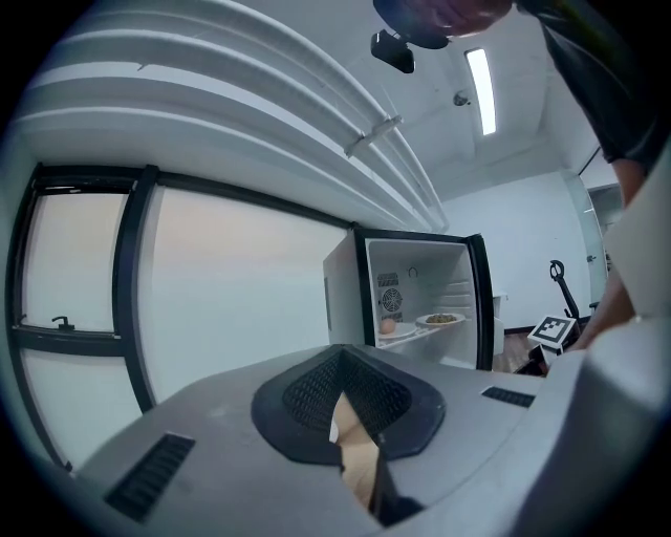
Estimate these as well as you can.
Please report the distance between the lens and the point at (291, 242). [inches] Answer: 43.4 inches
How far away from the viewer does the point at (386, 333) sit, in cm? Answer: 39.8 centimeters
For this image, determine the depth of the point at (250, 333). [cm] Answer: 79.5 centimeters
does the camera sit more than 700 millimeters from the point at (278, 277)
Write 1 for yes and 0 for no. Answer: 1
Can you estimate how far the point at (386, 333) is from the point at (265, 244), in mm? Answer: 881 millimeters
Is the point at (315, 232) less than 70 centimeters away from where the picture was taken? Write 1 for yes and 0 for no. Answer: 0
